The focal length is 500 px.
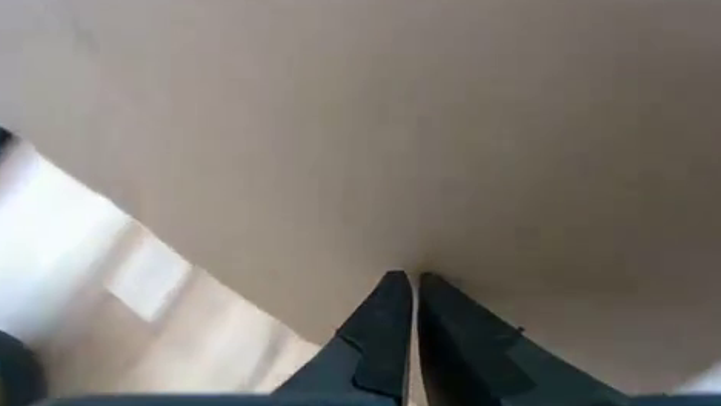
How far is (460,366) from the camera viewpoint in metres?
0.07

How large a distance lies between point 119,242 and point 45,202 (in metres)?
0.07

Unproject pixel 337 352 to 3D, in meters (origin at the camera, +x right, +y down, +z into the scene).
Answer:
(-0.003, 0.021, 0.068)

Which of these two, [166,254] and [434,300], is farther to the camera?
[166,254]

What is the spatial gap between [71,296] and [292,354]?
0.552ft

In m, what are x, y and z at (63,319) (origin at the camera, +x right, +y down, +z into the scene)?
(-0.209, 0.082, 0.351)

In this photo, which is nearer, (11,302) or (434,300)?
(434,300)

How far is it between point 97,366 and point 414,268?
31.3 centimetres

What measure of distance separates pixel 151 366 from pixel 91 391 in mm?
45

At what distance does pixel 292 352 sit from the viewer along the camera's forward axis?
321mm

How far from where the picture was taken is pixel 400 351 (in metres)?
0.07

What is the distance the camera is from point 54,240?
367 millimetres

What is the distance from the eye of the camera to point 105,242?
361 millimetres

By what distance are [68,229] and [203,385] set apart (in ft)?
0.51

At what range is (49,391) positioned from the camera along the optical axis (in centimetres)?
33.8

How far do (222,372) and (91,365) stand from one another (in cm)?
9.5

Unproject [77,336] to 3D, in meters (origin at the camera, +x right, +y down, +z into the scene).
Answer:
(-0.197, 0.093, 0.347)

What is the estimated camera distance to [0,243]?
37.3 cm

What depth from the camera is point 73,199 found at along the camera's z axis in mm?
372

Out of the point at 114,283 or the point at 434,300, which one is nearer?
the point at 434,300

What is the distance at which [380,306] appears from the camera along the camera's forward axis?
84 millimetres
